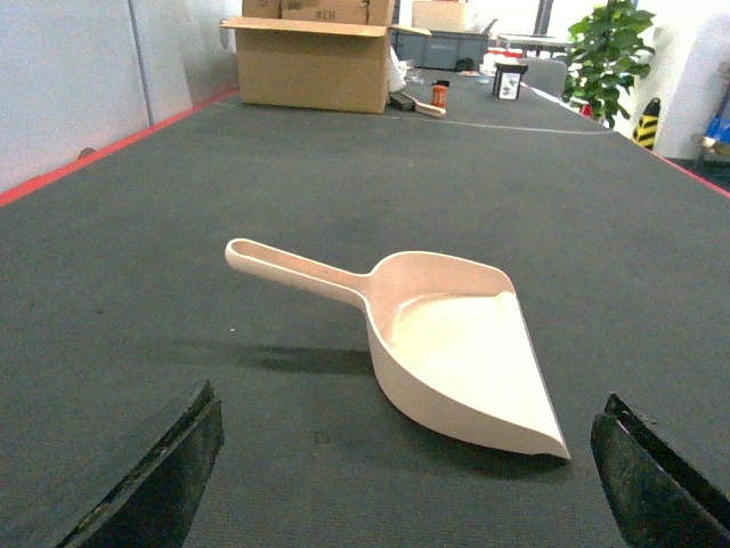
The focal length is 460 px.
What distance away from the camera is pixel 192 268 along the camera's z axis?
21.48 inches

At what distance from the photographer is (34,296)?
47.8 centimetres

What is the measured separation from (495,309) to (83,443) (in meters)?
0.388

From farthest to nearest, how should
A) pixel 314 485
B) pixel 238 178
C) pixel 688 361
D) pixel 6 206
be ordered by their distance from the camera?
pixel 238 178
pixel 6 206
pixel 688 361
pixel 314 485

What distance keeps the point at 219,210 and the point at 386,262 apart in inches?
14.85

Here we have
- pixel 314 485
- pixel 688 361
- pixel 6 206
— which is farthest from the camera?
pixel 6 206

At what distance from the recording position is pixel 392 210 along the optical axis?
752 millimetres

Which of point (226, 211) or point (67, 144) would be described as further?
point (67, 144)

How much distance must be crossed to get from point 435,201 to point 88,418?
2.008 feet

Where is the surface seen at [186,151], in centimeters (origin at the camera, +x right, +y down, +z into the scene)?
(-40.0, -28.9, 97.4)

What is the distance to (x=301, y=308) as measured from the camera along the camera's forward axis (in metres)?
0.482

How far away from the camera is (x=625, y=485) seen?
0.295ft

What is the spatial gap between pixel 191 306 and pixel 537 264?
1.434 ft

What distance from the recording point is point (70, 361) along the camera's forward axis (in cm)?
39.7

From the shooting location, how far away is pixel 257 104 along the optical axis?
1.457 metres

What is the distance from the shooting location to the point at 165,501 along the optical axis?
0.078 meters

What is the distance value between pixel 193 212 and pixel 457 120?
0.999m

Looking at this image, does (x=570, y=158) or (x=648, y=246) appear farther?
(x=570, y=158)

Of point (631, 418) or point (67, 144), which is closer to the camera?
point (631, 418)

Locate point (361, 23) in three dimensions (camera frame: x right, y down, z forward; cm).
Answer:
(-3.8, -77.8, 134.1)

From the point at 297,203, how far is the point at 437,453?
51.8 centimetres

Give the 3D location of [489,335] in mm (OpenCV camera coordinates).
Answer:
(115, 49, 456)

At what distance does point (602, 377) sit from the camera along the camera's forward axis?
16.50 inches
